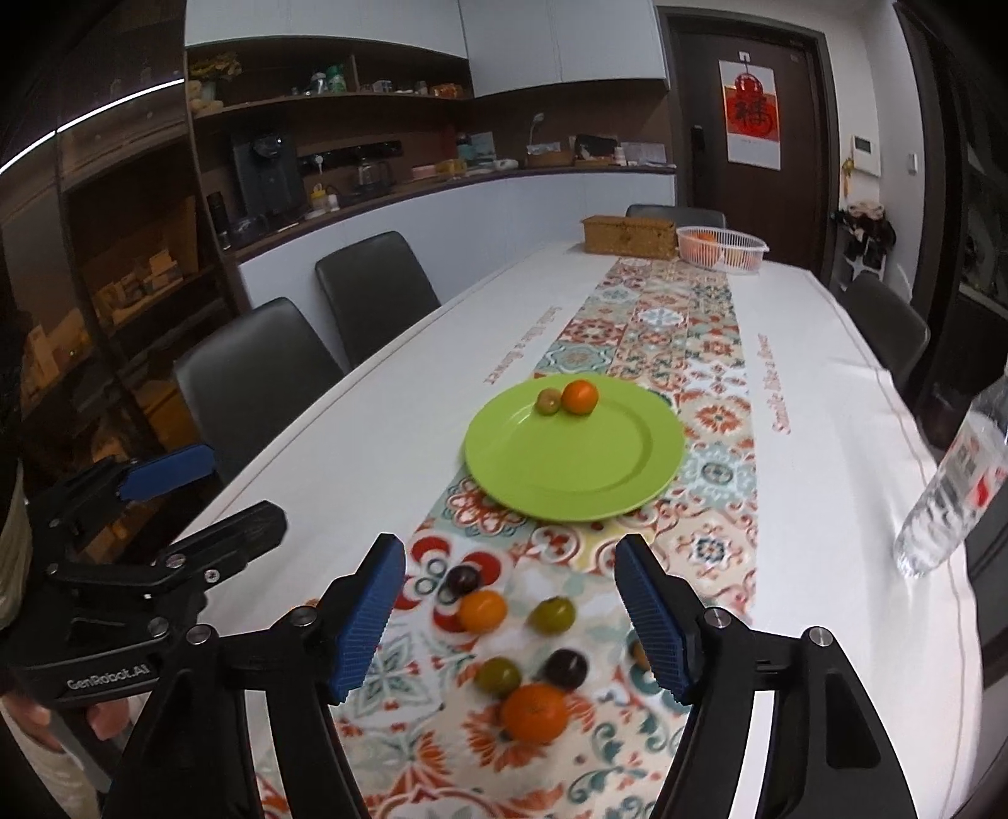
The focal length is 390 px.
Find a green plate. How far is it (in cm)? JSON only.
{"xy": [600, 465], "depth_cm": 36.3}
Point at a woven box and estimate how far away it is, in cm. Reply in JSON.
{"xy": [607, 234], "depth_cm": 94.7}
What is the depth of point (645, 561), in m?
0.101
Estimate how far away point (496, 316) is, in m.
0.700
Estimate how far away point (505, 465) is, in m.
0.374
